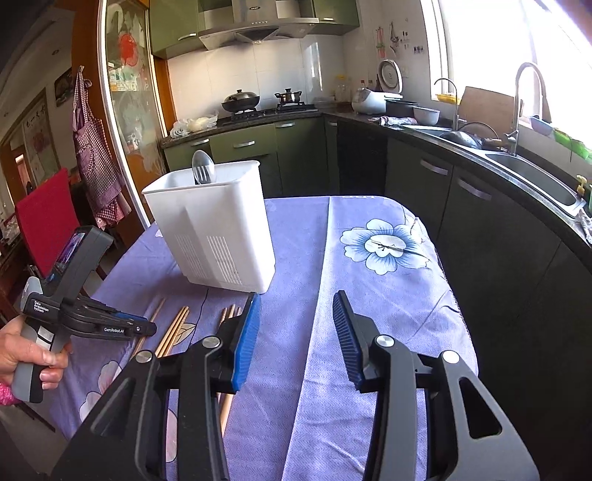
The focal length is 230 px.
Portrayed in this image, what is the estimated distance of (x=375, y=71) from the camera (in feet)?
4.57

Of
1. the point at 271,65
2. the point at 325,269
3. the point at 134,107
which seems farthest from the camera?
the point at 271,65

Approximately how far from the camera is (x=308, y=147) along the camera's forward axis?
5.513 ft

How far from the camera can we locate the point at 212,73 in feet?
5.22

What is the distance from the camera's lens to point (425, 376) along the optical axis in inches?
2.49

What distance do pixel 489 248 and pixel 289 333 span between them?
58.1 centimetres

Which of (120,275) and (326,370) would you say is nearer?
(326,370)

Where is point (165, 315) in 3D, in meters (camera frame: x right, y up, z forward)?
(-0.179, -0.100, 0.271)

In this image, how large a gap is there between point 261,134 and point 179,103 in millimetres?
1064

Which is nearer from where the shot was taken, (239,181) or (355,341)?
(355,341)

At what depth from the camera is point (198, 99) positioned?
1707mm

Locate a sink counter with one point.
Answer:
(525,174)

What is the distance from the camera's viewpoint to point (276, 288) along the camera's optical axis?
29.7 cm

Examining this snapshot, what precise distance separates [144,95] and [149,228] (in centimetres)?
144.8

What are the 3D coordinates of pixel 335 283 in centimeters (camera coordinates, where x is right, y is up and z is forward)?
(5.4, -5.2, 29.2)

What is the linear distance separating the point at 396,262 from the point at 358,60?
7.016 ft

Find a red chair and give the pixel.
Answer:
(44, 218)

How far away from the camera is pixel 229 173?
249 millimetres

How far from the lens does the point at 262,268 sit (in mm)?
268

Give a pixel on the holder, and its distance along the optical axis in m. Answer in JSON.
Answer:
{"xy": [218, 237], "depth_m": 0.238}
